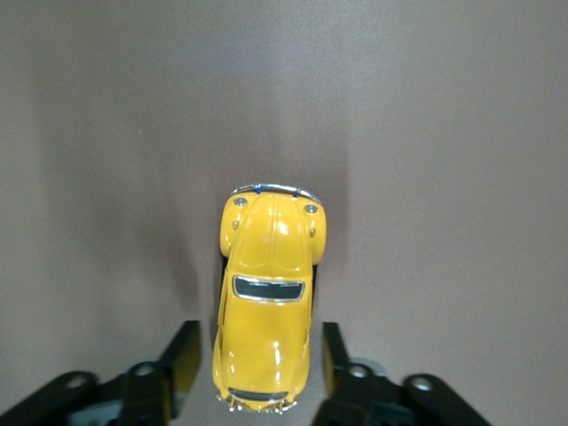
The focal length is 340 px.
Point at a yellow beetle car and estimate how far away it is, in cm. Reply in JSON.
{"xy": [272, 224], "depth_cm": 13.8}
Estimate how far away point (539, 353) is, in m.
0.19
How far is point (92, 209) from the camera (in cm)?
16.3
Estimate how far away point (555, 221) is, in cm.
17.7
